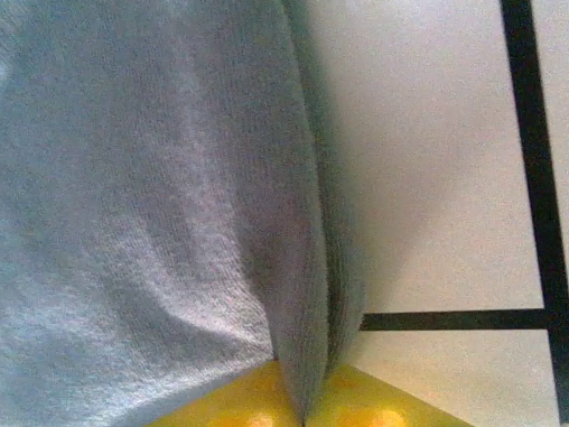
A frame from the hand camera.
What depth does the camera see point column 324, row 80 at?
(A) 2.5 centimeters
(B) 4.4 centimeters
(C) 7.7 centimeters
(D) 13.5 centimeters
(C) 7.7 centimeters
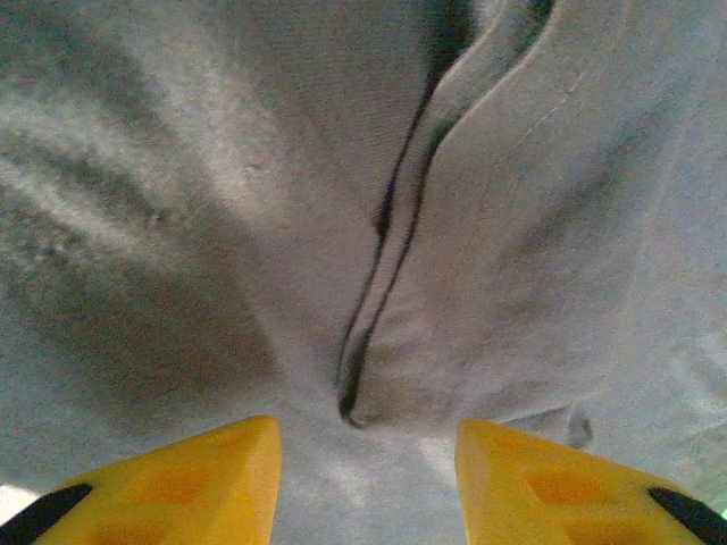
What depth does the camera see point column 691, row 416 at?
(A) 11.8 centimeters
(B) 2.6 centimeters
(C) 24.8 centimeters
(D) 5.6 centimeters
(C) 24.8 centimeters
